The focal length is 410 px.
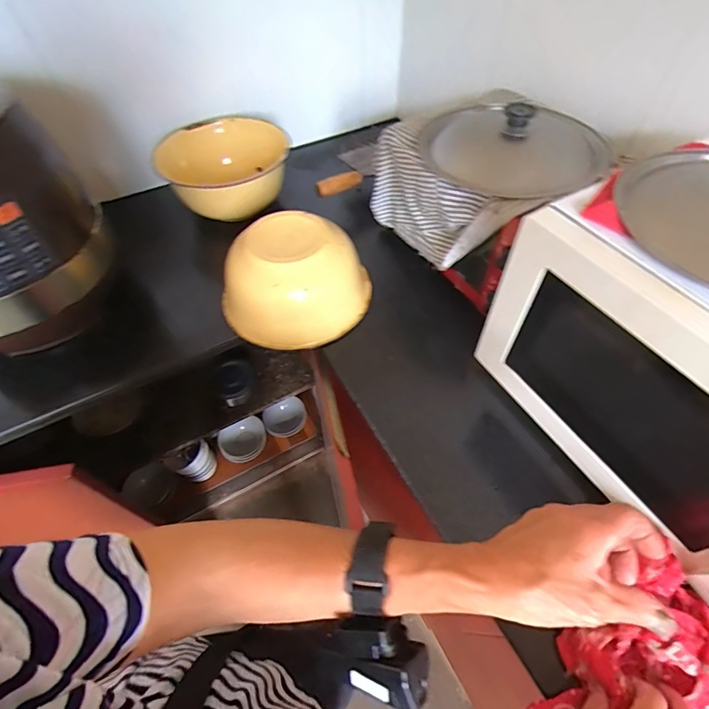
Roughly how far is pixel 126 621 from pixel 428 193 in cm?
55.9

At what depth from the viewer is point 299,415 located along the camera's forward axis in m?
1.312

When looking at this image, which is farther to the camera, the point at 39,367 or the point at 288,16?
the point at 288,16

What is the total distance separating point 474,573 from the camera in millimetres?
253

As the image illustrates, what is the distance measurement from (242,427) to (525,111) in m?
1.063

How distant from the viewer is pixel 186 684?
36.7cm

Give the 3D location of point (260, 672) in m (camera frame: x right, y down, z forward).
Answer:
(-0.101, 0.341, 0.436)

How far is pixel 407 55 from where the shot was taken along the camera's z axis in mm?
949

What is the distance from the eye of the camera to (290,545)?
0.914 ft

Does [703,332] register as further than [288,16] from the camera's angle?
No

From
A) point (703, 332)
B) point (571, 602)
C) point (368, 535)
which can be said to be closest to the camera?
point (571, 602)

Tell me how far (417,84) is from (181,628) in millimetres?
1129

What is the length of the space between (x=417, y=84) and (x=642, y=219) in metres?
0.817

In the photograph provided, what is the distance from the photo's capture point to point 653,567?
380mm

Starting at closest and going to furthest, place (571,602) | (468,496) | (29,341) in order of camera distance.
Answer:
(571,602) → (468,496) → (29,341)

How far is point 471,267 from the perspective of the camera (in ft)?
2.019

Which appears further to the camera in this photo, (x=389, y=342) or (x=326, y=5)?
(x=326, y=5)

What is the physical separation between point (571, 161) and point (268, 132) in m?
0.591

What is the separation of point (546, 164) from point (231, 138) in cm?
60.3

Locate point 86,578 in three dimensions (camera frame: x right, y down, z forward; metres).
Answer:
(-0.142, 0.118, 0.215)

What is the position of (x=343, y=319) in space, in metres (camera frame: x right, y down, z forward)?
(-0.018, -0.055, 0.629)

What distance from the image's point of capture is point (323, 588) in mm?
268

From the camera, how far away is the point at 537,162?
0.540 meters
